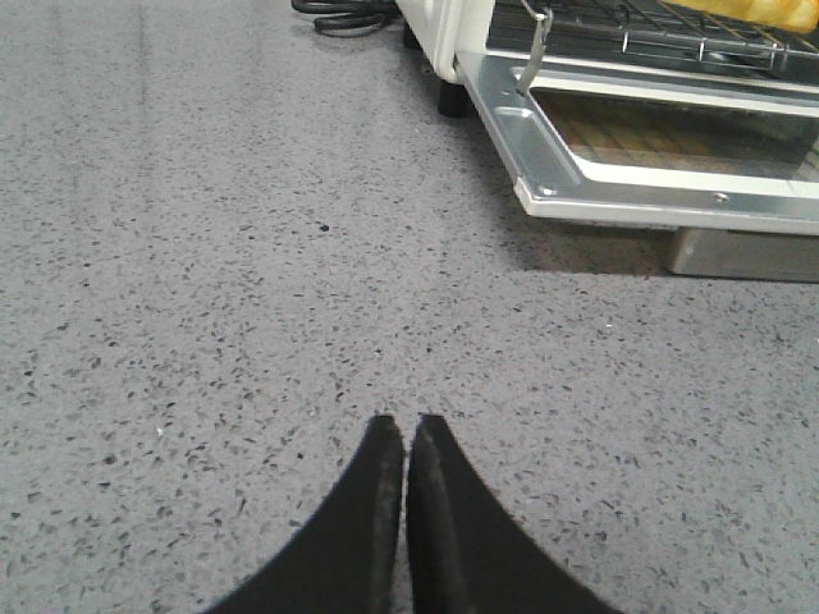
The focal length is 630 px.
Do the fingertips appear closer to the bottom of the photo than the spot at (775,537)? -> No.
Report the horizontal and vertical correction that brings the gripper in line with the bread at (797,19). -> To line the gripper up with the bread at (797,19), it should move 213 millimetres to the right and 84 millimetres up.
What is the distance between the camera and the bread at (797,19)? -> The range from the camera to the bread at (797,19) is 343 millimetres.
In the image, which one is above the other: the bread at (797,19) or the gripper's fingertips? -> In the image, the bread at (797,19) is above the gripper's fingertips.
